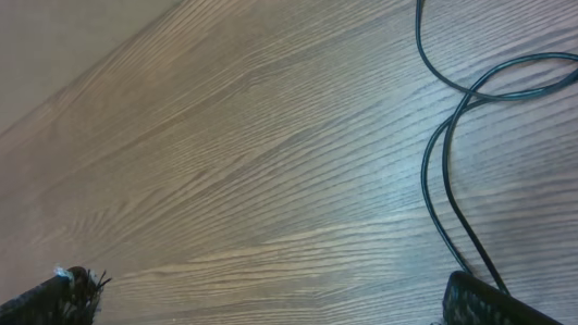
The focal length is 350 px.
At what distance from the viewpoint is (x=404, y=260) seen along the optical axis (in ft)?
1.266

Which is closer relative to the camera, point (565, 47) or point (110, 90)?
point (565, 47)

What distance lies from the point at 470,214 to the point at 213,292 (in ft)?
1.159

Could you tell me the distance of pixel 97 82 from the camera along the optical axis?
61.6 centimetres

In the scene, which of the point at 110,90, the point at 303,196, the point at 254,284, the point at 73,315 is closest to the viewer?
the point at 73,315

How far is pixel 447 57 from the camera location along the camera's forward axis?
0.361 m

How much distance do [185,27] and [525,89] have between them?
437mm

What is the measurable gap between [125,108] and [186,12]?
0.192 m

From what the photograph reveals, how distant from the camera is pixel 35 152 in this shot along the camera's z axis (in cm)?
71.6

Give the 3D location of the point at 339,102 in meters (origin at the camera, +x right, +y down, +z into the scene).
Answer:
(0.058, -0.070, 0.414)

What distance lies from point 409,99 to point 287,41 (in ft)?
0.548

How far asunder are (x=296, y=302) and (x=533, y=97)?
1.116ft

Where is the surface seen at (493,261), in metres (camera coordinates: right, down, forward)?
(0.197, 0.096, 0.348)

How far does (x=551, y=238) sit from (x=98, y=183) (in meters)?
0.651

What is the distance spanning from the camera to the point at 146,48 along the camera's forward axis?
21.92 inches

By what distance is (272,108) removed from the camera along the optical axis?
454mm

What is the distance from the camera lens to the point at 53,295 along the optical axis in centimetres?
7.5

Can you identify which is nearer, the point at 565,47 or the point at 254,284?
the point at 565,47

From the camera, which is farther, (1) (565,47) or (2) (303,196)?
(2) (303,196)

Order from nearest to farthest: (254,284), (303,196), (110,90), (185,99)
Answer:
1. (303,196)
2. (254,284)
3. (185,99)
4. (110,90)

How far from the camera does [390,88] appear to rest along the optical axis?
38.7 centimetres

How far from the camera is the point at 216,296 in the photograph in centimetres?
50.5

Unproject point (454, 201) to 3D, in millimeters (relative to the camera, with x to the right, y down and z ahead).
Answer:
(166, 39, 362)
